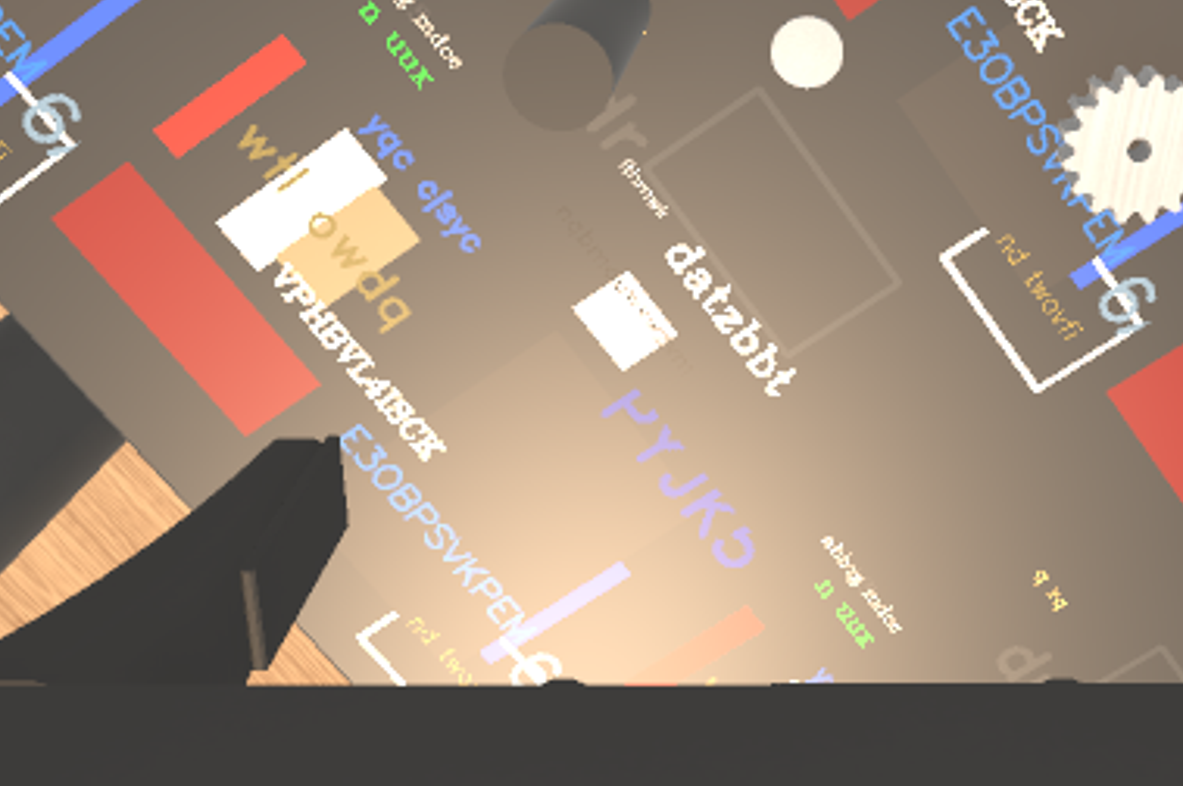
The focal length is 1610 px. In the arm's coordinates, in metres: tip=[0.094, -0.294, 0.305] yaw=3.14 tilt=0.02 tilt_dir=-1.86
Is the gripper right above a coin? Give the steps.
Coin: pixel (806, 51)
Where the gripper would land: (809, 41)
Error right in the image ≈ 0.000 m
Error up in the image ≈ -0.003 m
Image right, in the arm's axes = (cos(yaw), sin(yaw)) = (cos(3.14), sin(3.14)) = (-1.000, 0.002)
Image up, in the arm's axes = (-sin(yaw), cos(yaw)) = (-0.002, -1.000)
Move = error right × image right + error up × image up = 0.000 × (-1.000, 0.002) + (-0.003) × (-0.002, -1.000) = (0.000, 0.003) m
New position = tip + move = (0.094, -0.294) + (0.000, 0.003) = (0.094, -0.291) m
Length of the move = √(0.000² + 0.003²) = 0.003 m
Lined up (within 0.02 m)? 0.003 < 0.02, so yes
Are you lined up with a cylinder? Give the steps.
Cylinder: pixel (579, 48)
Where the gripper would land: (809, 41)
Error right in the image ≈ -0.047 m
Error up in the image ≈ 0.014 m
Image right, in the arm's axes = (cos(yaw), sin(yaw)) = (cos(3.14), sin(3.14)) = (-1.000, 0.002)
Image up, in the arm's axes = (-sin(yaw), cos(yaw)) = (-0.002, -1.000)
Move = error right × image right + error up × image up = -0.047 × (-1.000, 0.002) + 0.014 × (-0.002, -1.000) = (0.047, -0.014) m
New position = tip + move = (0.094, -0.294) + (0.047, -0.014) = (0.141, -0.308) m
Length of the move = √(0.047² + (-0.014)²) = 0.049 m
Lined up (within 0.02 m)? 0.049 ≥ 0.02, so no
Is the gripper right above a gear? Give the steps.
Gear: pixel (1153, 160)
Where the gripper would land: (809, 41)
Error right in the image ≈ 0.089 m
Error up in the image ≈ -0.029 m
Image right, in the arm's axes = (cos(yaw), sin(yaw)) = (cos(3.14), sin(3.14)) = (-1.000, 0.002)
Image up, in the arm's axes = (-sin(yaw), cos(yaw)) = (-0.002, -1.000)
Move = error right × image right + error up × image up = 0.089 × (-1.000, 0.002) + (-0.029) × (-0.002, -1.000) = (-0.089, 0.029) m
New position = tip + move = (0.094, -0.294) + (-0.089, 0.029) = (0.005, -0.265) m
Length of the move = √((-0.089)² + 0.029²) = 0.094 m
Lined up (within 0.02 m)? 0.094 ≥ 0.02, so no
